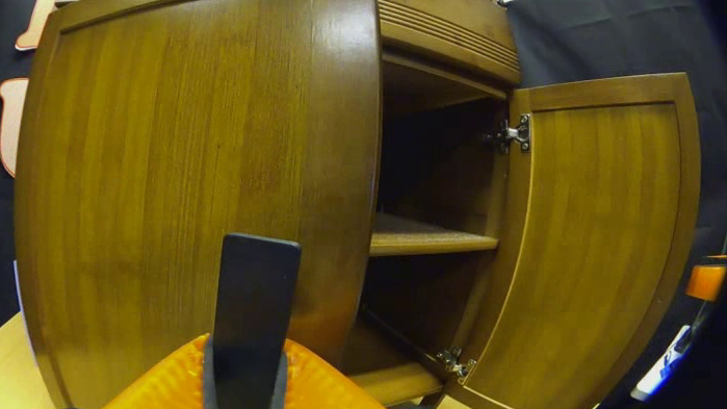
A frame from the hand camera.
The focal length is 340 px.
viewer distance to point (394,248) (centimetres): 35.5
spatial distance point (478,341) to point (394,248) (centimetres): 25.0
point (56,142) camera distance (centimetres): 15.2
nearest pick (point (251,347), point (478,341)): point (251,347)
point (211,278) distance from lens (centimetres): 15.8
distance camera to point (61,9) (centimetres): 13.8
point (414,159) distance to camera (centimetres): 64.1
